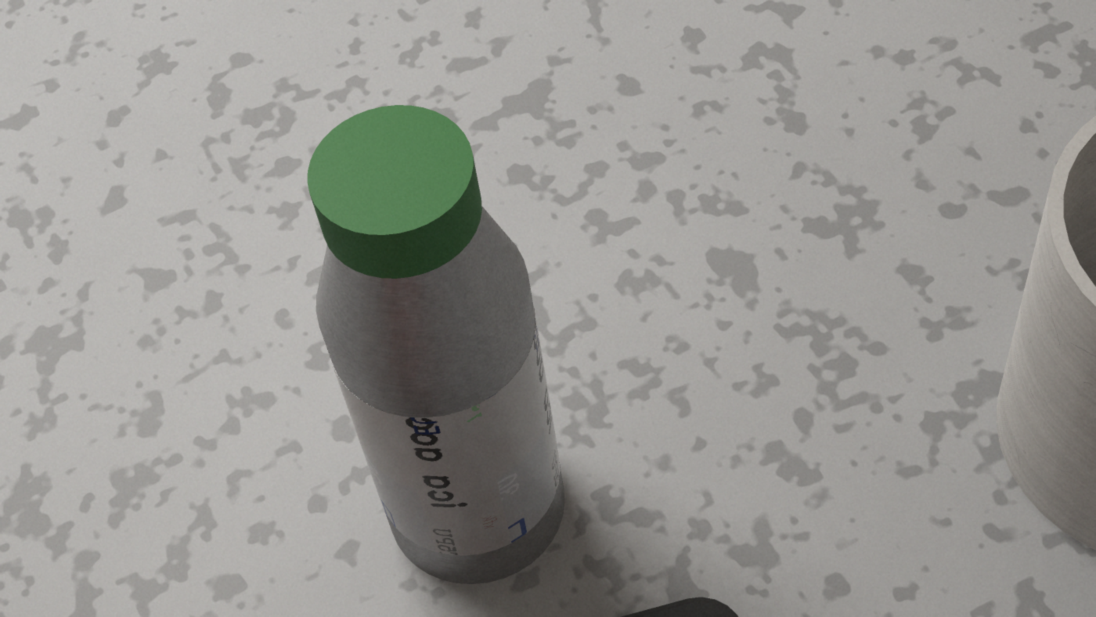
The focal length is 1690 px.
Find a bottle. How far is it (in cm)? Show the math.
Pixel: (435, 345)
Endpoints: (336, 377), (534, 310)
Size in the image = sqrt((534 - 336)**2 + (377 - 310)**2) = 209 px
True size ~ 4.1 cm
Distance from the camera = focal length * true size / size in the image = 1690 * 4.1 / 209 = 33.2 cm
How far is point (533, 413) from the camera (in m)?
0.35
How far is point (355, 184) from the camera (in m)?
0.30
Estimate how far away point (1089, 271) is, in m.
0.40
